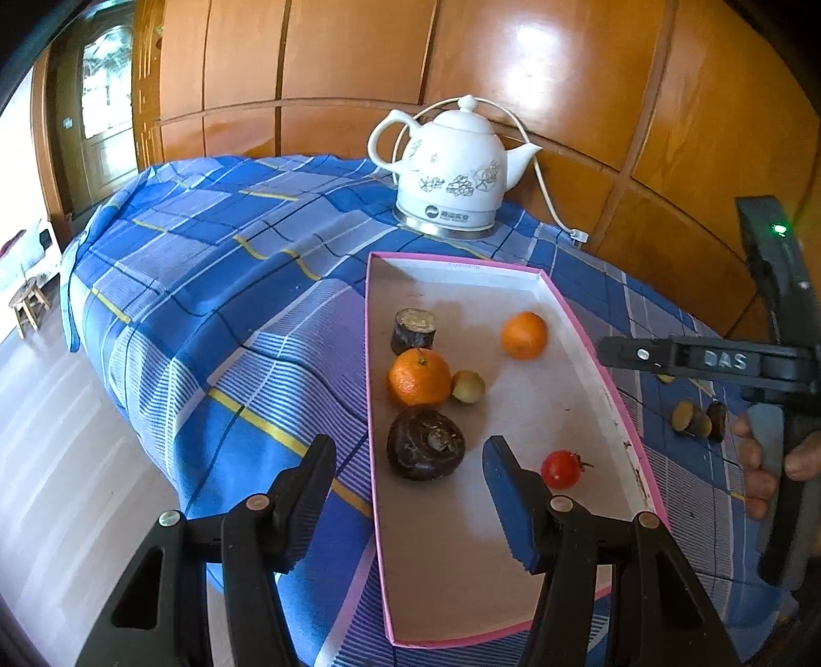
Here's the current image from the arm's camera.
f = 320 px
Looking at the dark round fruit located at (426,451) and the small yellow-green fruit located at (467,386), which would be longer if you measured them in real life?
the dark round fruit

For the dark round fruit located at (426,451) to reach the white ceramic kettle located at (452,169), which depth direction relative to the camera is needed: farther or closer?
farther

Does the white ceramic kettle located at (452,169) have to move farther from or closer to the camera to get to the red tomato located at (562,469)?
closer

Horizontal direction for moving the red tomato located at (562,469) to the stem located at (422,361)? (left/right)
left

